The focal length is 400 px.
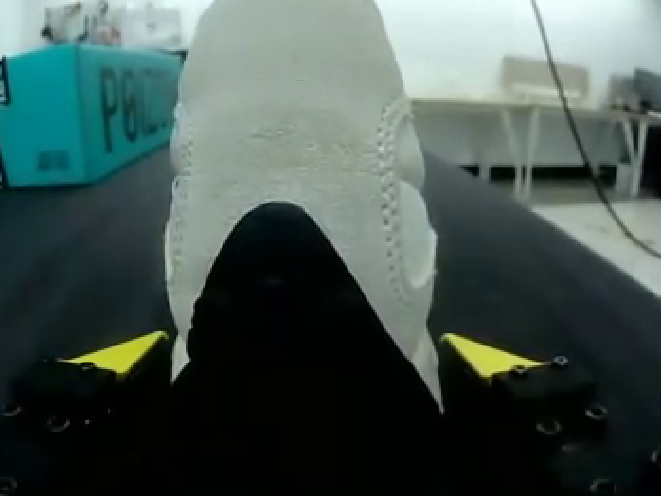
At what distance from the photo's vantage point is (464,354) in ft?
0.306

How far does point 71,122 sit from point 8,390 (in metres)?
0.338

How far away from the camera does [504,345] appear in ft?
0.493

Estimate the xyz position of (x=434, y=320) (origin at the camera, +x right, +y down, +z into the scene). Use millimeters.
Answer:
(45, 33, 170)

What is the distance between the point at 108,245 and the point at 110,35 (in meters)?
3.268

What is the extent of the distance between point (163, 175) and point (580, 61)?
3.894 m

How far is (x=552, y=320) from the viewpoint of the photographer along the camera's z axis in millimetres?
164

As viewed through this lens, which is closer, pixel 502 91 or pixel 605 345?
pixel 605 345

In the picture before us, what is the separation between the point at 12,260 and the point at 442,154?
328.1 cm

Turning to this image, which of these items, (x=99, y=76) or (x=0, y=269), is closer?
(x=0, y=269)

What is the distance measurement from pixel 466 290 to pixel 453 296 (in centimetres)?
1.1

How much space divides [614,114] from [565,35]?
0.850m

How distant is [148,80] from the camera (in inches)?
20.50

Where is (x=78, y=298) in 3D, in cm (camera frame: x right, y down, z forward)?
(-12.7, 3.0, 17.5)

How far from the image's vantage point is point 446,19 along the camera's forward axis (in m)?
2.726

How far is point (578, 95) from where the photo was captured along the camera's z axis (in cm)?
294.4

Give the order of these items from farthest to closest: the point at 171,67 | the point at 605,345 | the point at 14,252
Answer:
1. the point at 171,67
2. the point at 14,252
3. the point at 605,345

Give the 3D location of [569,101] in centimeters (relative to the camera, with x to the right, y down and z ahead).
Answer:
(212.2, -119.7, 288.8)

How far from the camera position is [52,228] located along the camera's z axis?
259mm

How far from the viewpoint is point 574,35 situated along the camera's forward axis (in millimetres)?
2814

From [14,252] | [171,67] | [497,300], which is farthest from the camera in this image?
[171,67]

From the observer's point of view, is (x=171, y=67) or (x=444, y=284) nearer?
(x=444, y=284)

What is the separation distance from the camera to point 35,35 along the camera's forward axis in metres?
2.426
